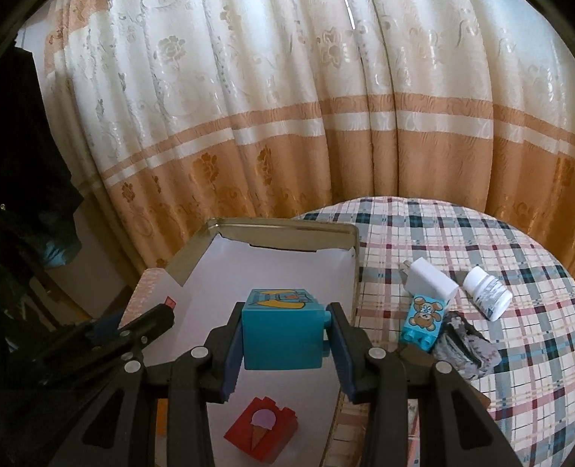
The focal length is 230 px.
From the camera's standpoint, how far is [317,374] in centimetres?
15.8

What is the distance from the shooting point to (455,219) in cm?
28.1

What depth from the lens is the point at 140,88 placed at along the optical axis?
1.443 feet

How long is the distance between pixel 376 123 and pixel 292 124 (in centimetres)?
18.6

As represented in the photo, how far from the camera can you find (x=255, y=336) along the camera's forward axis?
96mm

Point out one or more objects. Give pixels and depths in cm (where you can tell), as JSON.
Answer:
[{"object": "cream-and-orange curtain", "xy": [284, 133], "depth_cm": 48.7}, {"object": "plaid tablecloth", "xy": [490, 253]}, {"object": "red ice-cream block", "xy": [261, 433], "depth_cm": 10.0}, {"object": "white-lined tray", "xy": [284, 230], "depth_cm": 28.5}, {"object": "teal toy block", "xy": [282, 337], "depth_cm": 9.6}]

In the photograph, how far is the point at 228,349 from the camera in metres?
0.075

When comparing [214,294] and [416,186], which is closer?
[214,294]

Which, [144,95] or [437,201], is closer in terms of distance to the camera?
[437,201]

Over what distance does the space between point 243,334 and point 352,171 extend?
39.3 centimetres

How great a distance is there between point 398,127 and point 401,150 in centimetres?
4.0

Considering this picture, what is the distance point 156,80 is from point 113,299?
1216mm

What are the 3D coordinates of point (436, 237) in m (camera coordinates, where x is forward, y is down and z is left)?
(0.269, 0.003, -0.204)

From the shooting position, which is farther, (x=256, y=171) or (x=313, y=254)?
(x=256, y=171)

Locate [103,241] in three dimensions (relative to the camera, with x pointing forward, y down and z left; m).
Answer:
(0.924, 0.025, 0.961)

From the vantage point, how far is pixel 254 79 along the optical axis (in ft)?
1.305

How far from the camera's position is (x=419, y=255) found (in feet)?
0.837

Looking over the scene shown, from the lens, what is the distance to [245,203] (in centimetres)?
64.9
